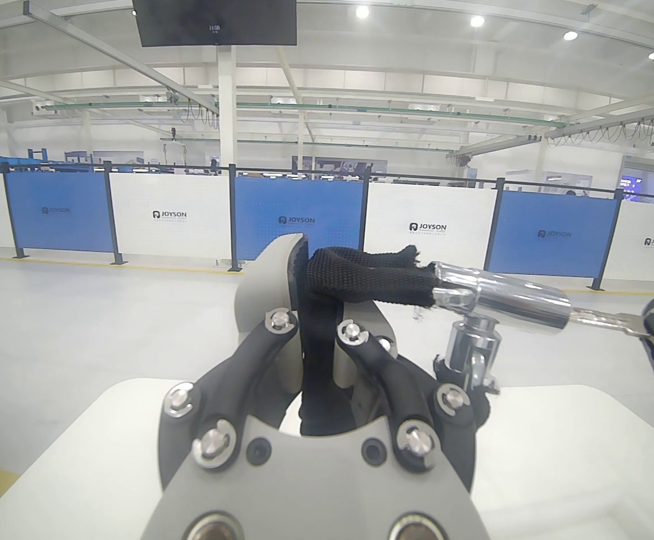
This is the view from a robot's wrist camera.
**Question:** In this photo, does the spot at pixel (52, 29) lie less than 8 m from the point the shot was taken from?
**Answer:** yes

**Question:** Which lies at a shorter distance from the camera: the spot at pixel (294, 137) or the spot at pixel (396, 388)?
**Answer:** spot at pixel (396, 388)

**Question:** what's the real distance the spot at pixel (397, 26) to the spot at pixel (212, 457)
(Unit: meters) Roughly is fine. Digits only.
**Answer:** 5.3

